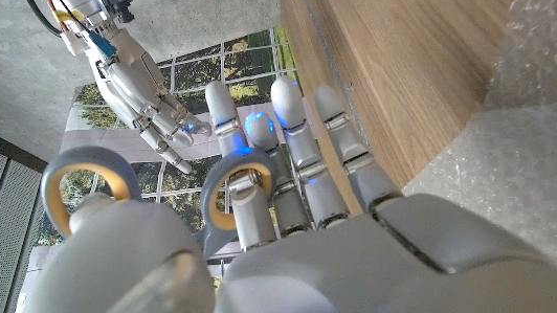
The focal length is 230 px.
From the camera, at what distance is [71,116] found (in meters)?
0.782

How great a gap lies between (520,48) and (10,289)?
179.0 centimetres

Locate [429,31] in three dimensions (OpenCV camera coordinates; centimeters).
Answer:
(13.5, -10.3, 23.7)

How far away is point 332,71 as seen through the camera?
500 mm

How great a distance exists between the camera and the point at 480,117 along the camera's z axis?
0.192m

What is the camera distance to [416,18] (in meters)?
0.251

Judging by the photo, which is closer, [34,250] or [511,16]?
[511,16]

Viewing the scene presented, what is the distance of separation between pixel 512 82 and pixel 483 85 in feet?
0.076

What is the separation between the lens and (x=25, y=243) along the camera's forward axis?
42.11 inches

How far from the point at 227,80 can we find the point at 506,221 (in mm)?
808

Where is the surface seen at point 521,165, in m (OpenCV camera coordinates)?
(0.151, 0.006, 0.166)

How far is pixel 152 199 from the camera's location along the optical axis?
61.7cm

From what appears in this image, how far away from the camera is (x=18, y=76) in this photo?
0.868m

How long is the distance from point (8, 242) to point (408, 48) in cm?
174.1

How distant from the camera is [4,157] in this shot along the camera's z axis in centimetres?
108.1

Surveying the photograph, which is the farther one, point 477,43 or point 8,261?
point 8,261

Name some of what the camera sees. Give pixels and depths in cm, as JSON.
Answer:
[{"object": "wooden table", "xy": [403, 63], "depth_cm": 27.9}]

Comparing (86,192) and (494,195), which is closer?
(494,195)
